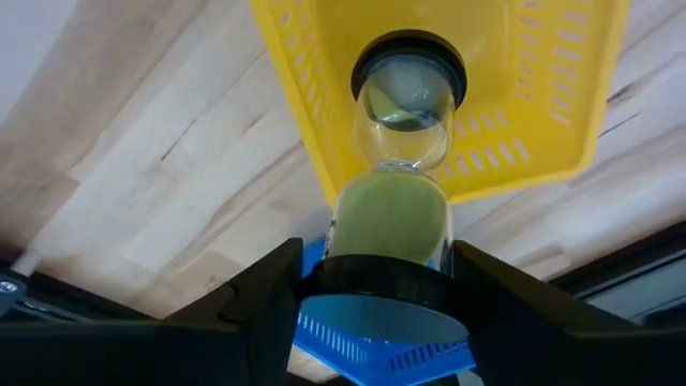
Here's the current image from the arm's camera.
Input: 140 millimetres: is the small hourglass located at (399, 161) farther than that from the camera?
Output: no
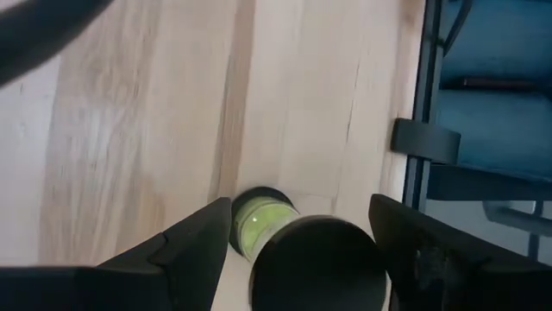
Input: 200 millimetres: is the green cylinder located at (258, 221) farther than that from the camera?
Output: no
